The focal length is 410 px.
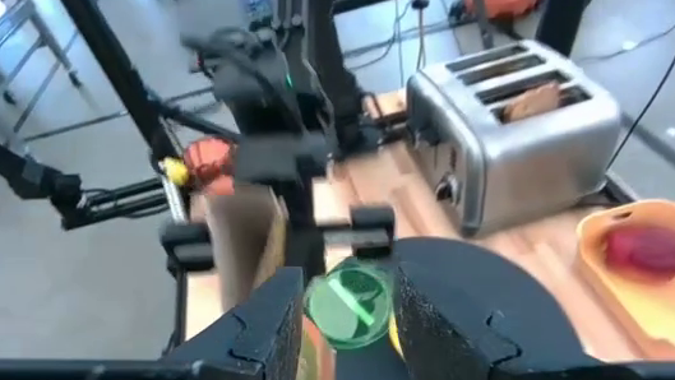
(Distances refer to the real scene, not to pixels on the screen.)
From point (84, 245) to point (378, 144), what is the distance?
5.949ft

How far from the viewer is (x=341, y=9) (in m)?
1.162

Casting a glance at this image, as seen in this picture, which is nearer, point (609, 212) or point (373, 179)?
point (609, 212)

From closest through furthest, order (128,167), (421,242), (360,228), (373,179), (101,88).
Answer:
1. (360,228)
2. (421,242)
3. (373,179)
4. (128,167)
5. (101,88)

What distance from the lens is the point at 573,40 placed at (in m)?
1.674

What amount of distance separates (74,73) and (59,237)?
187.4 cm

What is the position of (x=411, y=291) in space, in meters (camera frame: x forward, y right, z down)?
(0.097, 0.017, 0.024)

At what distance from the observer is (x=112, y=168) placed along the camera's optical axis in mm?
2407

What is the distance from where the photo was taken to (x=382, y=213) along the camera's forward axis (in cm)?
31.7

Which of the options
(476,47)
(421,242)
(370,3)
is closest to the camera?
(421,242)

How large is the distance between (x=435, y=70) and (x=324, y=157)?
0.489m

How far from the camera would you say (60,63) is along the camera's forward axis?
345.5 cm

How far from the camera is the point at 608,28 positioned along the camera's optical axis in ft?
8.745

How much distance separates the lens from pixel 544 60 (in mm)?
686

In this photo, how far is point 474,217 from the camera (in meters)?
0.656

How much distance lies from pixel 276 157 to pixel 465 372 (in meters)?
0.234

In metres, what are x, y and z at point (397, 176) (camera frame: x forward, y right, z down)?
(0.817, 0.116, -0.026)

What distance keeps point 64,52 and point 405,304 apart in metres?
4.022

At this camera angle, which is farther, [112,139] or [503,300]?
[112,139]

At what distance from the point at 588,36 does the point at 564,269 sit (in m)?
2.573

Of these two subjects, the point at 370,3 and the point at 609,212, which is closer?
the point at 609,212

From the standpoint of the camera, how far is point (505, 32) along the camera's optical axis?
280.8cm

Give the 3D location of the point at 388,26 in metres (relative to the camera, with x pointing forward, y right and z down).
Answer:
(3.107, 0.371, -1.205)
